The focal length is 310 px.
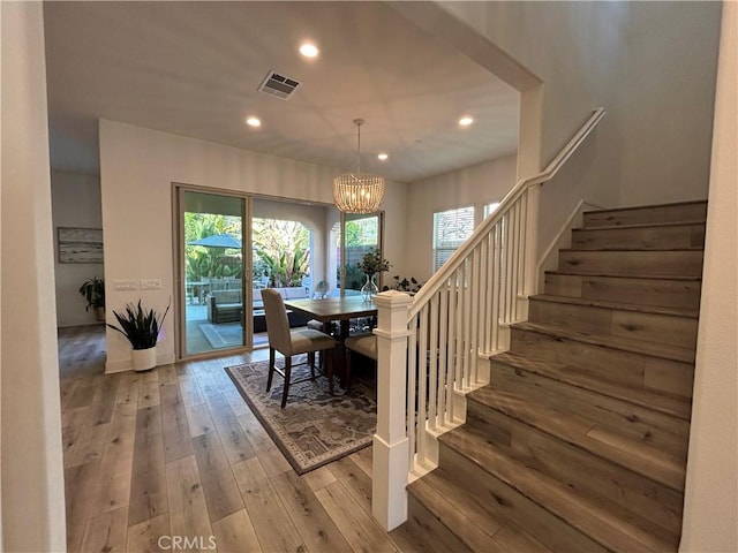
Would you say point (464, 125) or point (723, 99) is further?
point (464, 125)

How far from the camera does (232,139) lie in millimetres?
3836

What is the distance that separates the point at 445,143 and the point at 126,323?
4.28 metres

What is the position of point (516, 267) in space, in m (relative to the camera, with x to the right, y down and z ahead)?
(0.98, -0.06, 2.06)

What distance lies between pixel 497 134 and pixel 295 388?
3.62m

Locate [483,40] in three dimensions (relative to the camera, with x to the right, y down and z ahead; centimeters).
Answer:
(63, -130, 171)

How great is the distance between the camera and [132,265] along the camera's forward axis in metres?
3.51

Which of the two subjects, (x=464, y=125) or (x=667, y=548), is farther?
(x=464, y=125)

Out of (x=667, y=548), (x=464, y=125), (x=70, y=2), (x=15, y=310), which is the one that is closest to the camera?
(x=15, y=310)

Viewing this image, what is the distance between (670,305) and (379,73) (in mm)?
2463

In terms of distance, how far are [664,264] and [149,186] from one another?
4.73 meters

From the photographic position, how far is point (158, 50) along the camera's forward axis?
217 cm

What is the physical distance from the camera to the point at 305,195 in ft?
15.6

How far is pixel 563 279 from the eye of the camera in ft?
6.97

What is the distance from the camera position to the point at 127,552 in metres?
1.38

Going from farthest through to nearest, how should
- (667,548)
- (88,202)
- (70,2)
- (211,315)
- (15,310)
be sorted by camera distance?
1. (88,202)
2. (211,315)
3. (70,2)
4. (667,548)
5. (15,310)

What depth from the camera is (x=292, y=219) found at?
7.48 meters

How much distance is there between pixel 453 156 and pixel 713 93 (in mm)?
2498

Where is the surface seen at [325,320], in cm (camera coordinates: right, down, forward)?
(-39, 40, 281)

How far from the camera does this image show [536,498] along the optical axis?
124cm

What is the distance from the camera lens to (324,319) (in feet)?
9.18

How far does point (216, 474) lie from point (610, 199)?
3.86 metres
